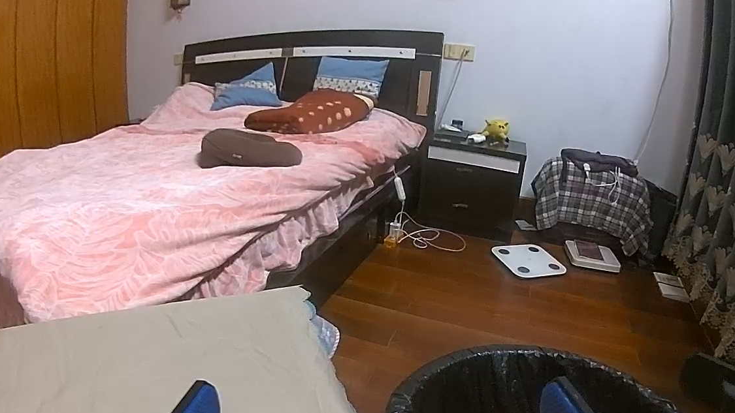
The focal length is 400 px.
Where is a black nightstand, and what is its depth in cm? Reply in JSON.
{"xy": [472, 183], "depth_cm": 188.0}
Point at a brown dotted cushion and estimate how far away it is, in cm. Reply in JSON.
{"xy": [323, 109], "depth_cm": 169.8}
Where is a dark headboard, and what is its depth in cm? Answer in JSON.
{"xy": [413, 53], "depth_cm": 199.3}
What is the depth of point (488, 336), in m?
1.300
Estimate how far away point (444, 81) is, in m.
2.055
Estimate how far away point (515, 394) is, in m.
0.457
